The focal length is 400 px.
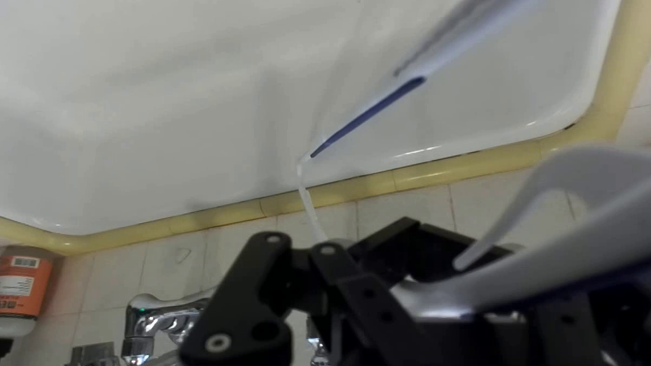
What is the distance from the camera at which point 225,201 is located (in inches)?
20.78

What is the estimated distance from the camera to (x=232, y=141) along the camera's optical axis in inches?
21.23

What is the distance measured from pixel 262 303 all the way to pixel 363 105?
15.39 inches

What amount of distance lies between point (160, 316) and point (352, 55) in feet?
1.199

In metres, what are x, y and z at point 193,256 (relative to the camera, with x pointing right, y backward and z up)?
(-0.179, -0.545, -0.101)

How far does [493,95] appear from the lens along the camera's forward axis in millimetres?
405

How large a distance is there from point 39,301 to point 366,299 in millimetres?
689

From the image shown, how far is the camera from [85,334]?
56.5cm

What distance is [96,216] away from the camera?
0.601 m

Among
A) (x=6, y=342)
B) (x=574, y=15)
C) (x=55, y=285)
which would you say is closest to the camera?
(x=574, y=15)

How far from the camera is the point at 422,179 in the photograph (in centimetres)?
44.8

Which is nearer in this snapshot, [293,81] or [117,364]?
[117,364]

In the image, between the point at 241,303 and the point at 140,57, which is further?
the point at 140,57

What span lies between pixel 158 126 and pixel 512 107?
493 mm

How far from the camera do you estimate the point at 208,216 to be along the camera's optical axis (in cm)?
54.6

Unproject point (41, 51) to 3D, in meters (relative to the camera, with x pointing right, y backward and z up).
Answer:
(-0.348, -0.497, 0.162)

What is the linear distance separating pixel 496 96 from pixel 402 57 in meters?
0.111

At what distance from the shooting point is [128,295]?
566 millimetres

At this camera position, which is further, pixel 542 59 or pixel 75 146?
pixel 75 146

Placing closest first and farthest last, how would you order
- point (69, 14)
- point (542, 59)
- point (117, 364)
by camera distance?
1. point (117, 364)
2. point (542, 59)
3. point (69, 14)

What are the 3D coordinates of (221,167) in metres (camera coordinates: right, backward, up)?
(-0.139, -0.534, 0.020)

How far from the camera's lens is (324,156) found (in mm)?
473

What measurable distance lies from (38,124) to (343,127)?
1.517 ft
